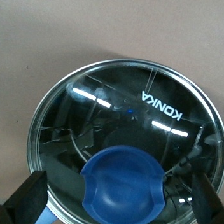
- whats the distance to the blue knob at (122, 186) from the gripper fingers
- 0.4cm.
